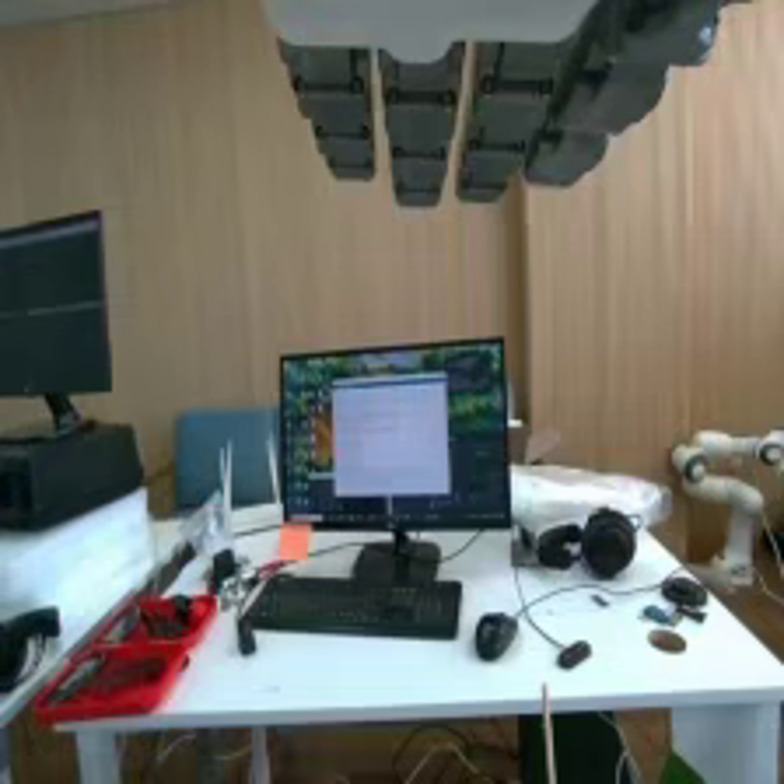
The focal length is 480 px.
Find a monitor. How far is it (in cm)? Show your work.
Position in the image: (393, 439)
Edge pixels: (286, 466), (506, 455)
Apparent span = √((506 − 286)² + (466 − 455)²) = 220 px
Physical span ≈ 52.9 cm
Distance from the camera = focal length × physical span / apparent span = 480 × 52.9 / 220 = 115.4 cm
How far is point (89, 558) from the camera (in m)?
1.156
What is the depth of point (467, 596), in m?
1.012
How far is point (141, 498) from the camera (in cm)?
134.4
